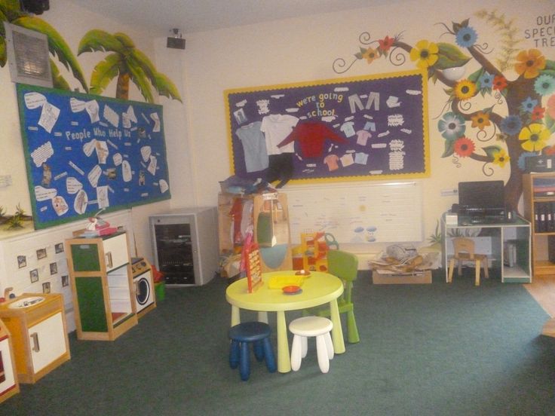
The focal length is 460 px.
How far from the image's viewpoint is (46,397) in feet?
9.75

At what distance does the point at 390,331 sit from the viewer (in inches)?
145

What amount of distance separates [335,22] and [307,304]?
12.0ft

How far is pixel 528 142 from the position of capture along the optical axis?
5055mm

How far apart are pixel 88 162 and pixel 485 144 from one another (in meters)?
4.19

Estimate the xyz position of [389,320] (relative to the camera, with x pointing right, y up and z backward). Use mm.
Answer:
(945, -951, -3912)

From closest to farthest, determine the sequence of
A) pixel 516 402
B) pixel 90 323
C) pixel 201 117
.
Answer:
pixel 516 402, pixel 90 323, pixel 201 117

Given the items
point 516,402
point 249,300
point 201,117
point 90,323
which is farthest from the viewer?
point 201,117

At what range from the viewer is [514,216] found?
491cm

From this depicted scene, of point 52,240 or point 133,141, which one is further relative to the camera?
point 133,141

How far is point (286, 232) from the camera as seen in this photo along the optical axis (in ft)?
17.1

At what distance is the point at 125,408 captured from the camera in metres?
2.79

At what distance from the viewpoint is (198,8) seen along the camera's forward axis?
4.86m

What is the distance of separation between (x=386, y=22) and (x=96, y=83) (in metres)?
3.21

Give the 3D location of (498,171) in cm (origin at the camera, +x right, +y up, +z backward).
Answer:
(246, 41, -516)

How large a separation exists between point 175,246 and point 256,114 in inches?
73.4

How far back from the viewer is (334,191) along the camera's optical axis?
5508mm

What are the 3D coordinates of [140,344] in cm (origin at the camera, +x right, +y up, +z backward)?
(-111, -110, -375)

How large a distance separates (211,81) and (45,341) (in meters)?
3.62

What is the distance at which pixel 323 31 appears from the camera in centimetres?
538

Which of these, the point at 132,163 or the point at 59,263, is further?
the point at 132,163

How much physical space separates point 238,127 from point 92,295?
2744 millimetres

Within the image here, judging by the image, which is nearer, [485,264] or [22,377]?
[22,377]
